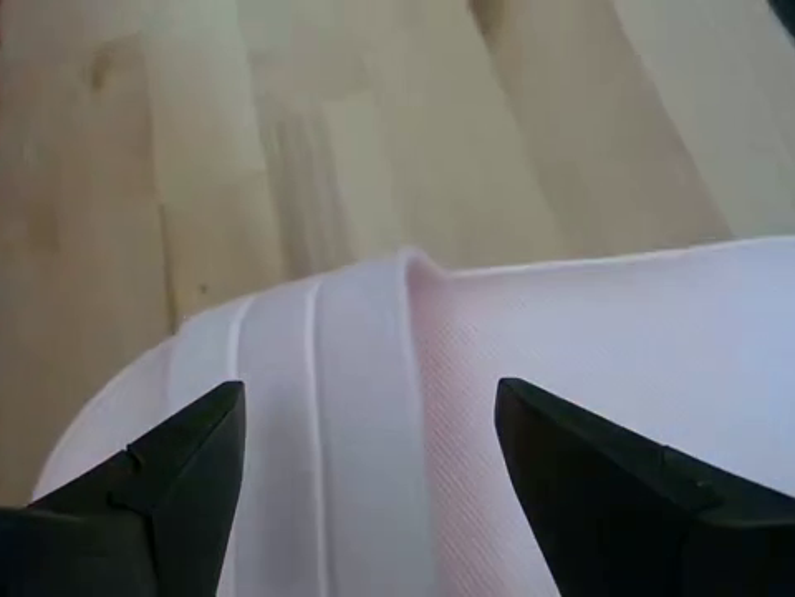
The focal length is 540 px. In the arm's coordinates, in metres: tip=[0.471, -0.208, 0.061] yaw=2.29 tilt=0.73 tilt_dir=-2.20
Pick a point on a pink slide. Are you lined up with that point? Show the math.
Pink slide: pixel (535, 347)
Spot straight below the gripper: (393, 435)
Error right in the picture ≈ 0.042 m
Error up in the picture ≈ 0.022 m
Picture right, in the arm's axes = (cos(yaw), sin(yaw)) = (cos(2.29), sin(2.29)) = (-0.659, 0.752)
Picture up, in the arm's axes = (-sin(yaw), cos(yaw)) = (-0.752, -0.659)
Move = error right × picture right + error up × picture up = 0.042 × (-0.659, 0.752) + 0.022 × (-0.752, -0.659) = (-0.044, 0.017) m
Goal = tip + move = (0.471, -0.208) + (-0.044, 0.017) = (0.427, -0.191) m
Distance to move = √((-0.044)² + 0.017²) = 0.047 m
Lined up (within 0.02 m)? 0.047 ≥ 0.02, so no
